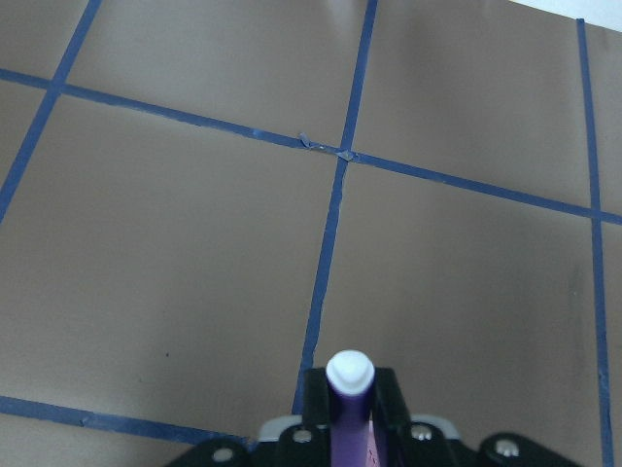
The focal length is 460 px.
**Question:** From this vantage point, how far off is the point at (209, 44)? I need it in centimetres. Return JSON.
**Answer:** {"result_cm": 40.1}

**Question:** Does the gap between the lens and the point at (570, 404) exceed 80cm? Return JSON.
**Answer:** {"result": false}

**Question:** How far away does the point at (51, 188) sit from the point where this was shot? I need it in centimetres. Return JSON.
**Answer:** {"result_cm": 34.5}

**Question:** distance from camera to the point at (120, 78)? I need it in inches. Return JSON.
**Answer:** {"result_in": 14.9}

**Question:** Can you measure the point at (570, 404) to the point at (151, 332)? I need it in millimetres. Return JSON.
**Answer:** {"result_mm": 332}

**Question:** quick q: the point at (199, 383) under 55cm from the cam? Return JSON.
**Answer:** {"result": true}

